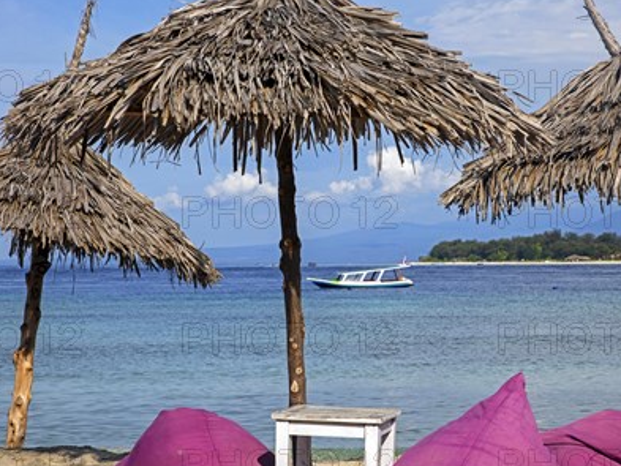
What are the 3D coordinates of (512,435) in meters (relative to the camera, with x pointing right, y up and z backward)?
(0.97, -0.97, -5.35)

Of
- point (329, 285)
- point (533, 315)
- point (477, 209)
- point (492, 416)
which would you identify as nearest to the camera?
point (492, 416)

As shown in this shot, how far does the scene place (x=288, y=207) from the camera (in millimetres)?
6298

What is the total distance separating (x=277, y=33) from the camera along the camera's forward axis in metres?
5.69

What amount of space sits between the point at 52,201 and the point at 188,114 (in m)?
2.50

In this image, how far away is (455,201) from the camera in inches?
294

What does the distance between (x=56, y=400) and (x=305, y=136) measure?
9.83m

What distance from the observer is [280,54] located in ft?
18.3

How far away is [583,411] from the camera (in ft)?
42.3

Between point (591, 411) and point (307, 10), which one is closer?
point (307, 10)

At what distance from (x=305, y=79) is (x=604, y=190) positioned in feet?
7.39

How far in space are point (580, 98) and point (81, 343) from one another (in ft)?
64.2

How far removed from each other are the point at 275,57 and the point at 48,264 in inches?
140

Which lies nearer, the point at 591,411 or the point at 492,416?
the point at 492,416

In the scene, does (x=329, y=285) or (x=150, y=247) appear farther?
(x=329, y=285)

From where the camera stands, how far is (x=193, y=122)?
17.8 ft

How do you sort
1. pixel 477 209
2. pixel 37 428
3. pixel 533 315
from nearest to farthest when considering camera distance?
pixel 477 209
pixel 37 428
pixel 533 315

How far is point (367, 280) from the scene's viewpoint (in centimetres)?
5204

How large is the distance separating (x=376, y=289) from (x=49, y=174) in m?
42.6

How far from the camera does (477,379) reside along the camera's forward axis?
16717mm

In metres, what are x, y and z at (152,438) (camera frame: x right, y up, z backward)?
(-0.84, -1.10, -5.99)

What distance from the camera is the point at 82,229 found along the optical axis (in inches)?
298

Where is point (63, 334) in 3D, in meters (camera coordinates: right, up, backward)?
(-6.20, -2.55, -28.36)
